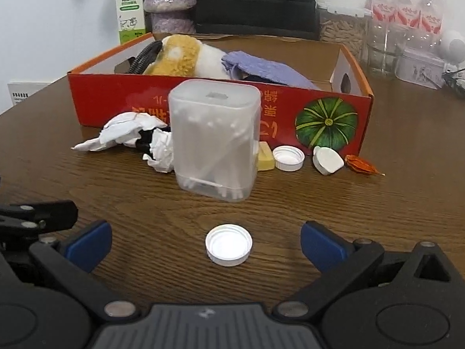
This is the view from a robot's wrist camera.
Dragging the mouse pointer from the yellow block at (x=265, y=159) to the dried orange husk in this image, which way would it move, right or left?
=> right
If the dried orange husk were nudged slightly leftward in the image, would it get farther sideways from the yellow block at (x=265, y=159)?
=> no
Which half of the frame is the worse place to drop a tool that must not touch the part of the red cardboard box at (x=326, y=113), right or left?
=> right
When rendering a z-buffer whose values increase with distance from the camera, which has the larger value, the white bottle cap at (x=229, y=243) or the plush toy?
=> the plush toy
